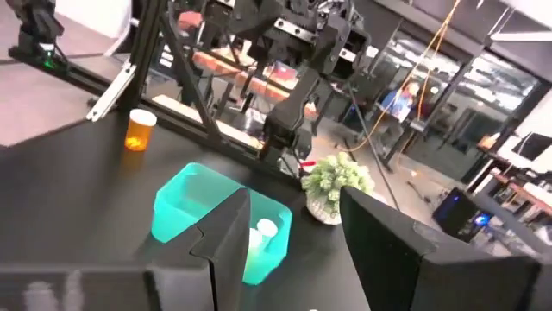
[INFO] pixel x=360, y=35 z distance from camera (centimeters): 32
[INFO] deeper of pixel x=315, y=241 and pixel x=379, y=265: pixel x=315, y=241
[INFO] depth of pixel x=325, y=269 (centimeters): 47
